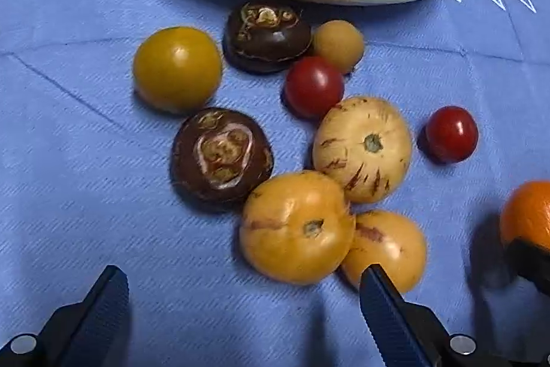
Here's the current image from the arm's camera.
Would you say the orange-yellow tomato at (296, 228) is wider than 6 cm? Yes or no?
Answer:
No.
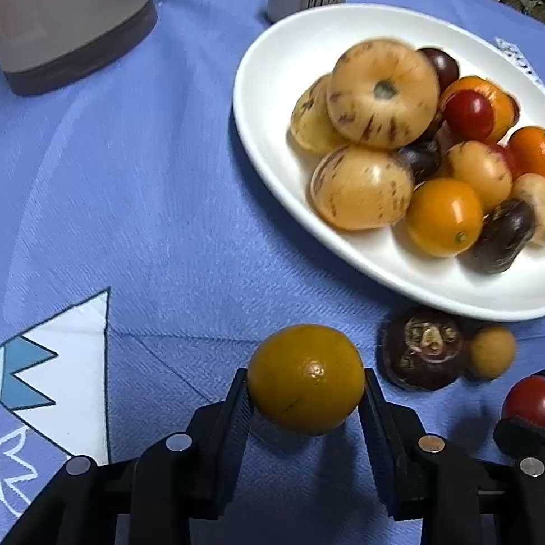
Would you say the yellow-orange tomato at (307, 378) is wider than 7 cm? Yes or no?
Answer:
No.
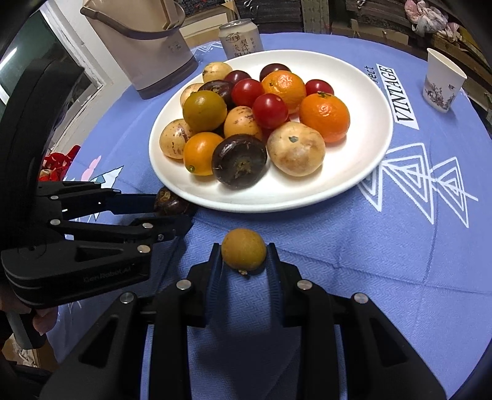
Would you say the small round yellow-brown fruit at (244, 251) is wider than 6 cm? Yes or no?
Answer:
No.
